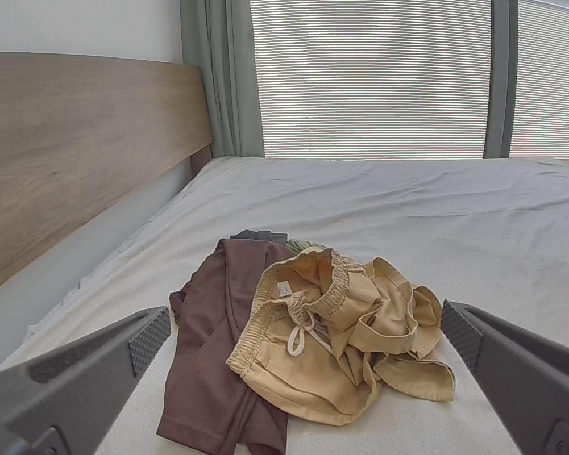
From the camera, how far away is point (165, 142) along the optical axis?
99.2 cm

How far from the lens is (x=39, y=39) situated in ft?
1.503

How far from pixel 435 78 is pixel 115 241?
162.5cm

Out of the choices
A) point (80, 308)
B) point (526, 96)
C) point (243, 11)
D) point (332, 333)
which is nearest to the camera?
point (332, 333)

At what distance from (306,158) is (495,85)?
1155 mm

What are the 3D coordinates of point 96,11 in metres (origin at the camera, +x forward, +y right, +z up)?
(0.611, -0.556, 0.585)

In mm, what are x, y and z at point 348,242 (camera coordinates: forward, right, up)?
(728, 157, -40)

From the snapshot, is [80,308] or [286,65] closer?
[80,308]

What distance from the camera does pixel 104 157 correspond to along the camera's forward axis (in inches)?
26.92

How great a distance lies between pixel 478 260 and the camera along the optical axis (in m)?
0.613

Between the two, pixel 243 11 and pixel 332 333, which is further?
pixel 243 11

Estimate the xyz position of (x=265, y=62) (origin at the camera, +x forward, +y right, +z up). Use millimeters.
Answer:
(1342, -104, 835)

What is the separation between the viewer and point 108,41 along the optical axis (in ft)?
2.287

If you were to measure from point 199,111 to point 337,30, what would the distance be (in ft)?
2.659

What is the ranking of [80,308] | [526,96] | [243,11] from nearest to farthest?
1. [80,308]
2. [243,11]
3. [526,96]

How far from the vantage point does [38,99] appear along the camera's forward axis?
45.9 cm

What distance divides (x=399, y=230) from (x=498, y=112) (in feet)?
3.963

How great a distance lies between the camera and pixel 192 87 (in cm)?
119.0

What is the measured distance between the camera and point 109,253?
0.738 metres

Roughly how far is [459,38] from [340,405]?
1.723 metres

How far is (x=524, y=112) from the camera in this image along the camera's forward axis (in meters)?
1.267

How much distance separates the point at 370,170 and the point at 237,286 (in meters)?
0.937

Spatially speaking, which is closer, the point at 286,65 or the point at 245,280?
the point at 245,280
